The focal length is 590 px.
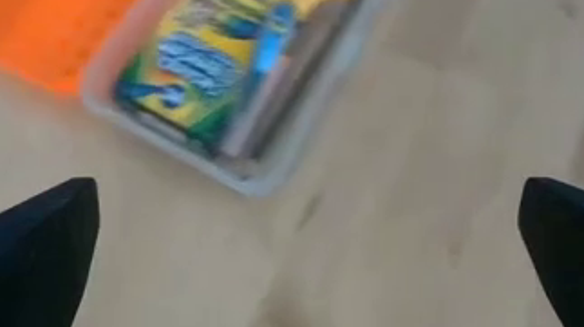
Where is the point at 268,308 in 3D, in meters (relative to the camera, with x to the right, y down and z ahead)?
(-0.014, 0.083, 0.346)

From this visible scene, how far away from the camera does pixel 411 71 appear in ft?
1.308

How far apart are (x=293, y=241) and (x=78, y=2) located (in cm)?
22.1

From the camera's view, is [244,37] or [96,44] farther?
[96,44]

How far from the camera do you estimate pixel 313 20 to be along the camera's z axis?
0.402 m

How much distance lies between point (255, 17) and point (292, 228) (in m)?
0.132

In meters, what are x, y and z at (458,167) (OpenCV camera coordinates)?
(0.105, 0.001, 0.381)

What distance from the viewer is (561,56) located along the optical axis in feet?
1.348

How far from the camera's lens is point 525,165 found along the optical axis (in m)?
0.385

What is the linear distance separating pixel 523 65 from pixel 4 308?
394mm

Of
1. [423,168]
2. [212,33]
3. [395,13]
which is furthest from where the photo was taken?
[395,13]

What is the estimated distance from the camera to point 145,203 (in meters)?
0.358

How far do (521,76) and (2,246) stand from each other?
1.272 ft

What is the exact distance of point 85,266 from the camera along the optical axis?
0.103 m

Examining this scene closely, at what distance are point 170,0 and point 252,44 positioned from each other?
6.7 cm

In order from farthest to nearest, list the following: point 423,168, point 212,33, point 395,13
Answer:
point 395,13 > point 423,168 > point 212,33

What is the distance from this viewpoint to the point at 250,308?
345 mm

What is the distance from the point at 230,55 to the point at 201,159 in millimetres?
65

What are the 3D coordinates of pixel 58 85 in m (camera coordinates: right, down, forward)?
(-0.151, -0.050, 0.366)

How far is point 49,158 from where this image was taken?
0.361 meters

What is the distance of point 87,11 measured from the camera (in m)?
0.391

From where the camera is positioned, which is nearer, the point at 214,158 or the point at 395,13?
the point at 214,158
